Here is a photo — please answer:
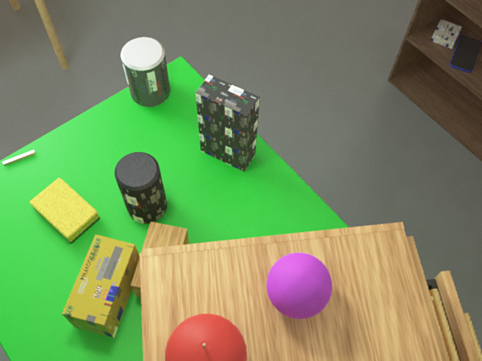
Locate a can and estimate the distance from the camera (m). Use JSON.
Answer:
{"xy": [141, 186], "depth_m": 0.786}

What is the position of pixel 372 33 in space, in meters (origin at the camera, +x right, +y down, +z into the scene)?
(0.511, -0.572, 2.126)

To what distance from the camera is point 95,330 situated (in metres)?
0.785

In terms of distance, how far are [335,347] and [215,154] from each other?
487 millimetres

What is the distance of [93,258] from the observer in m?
0.782

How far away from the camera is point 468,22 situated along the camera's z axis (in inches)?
72.71

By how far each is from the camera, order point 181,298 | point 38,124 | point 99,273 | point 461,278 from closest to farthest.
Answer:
point 181,298 < point 99,273 < point 461,278 < point 38,124

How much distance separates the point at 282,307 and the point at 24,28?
1.956 meters

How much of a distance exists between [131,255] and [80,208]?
0.472 ft

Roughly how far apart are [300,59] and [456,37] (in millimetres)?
552

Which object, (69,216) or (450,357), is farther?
(69,216)

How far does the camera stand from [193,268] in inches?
21.95

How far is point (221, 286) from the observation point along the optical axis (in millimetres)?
549

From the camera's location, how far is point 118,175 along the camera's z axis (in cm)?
79.3

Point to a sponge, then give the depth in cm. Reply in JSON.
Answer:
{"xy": [65, 210], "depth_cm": 87.1}

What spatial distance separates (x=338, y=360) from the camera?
0.515 meters

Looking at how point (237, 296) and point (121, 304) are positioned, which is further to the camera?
point (121, 304)

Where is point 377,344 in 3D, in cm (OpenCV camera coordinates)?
(13.1, 15.7, 52.3)

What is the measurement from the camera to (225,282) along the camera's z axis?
0.551 m
